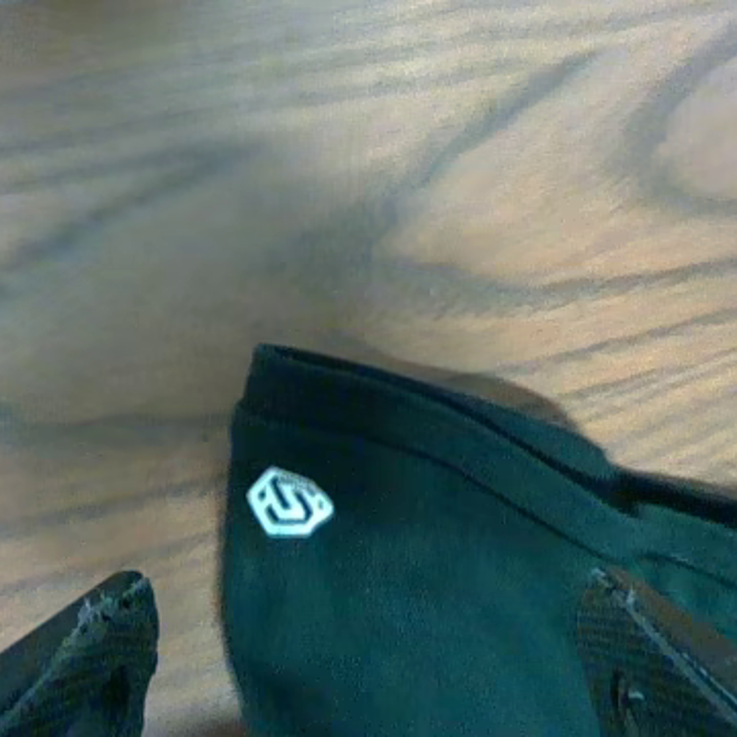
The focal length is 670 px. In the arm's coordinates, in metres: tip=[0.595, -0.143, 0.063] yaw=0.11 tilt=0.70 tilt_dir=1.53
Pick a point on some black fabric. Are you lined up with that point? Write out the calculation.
Black fabric: at (398, 615)
Spot straight below the gripper: (329, 571)
Error right in the picture ~ 0.017 m
Error up in the picture ~ -0.010 m
Picture right, in the arm's axes = (cos(yaw), sin(yaw)) = (cos(0.11), sin(0.11)) = (0.994, 0.110)
Picture up, in the arm's axes = (-sin(yaw), cos(yaw)) = (-0.110, 0.994)
Move = error right * picture right + error up * picture up = 0.017 * (0.994, 0.110) + (-0.010) * (-0.110, 0.994) = (0.018, -0.008) m
Target = tip + move = (0.595, -0.143) + (0.018, -0.008) = (0.613, -0.151) m
Length of the move = sqrt(0.018**2 + (-0.008)**2) = 0.01970 m
Lined up (within 0.02 m)? 0.01970 < 0.02, so yes
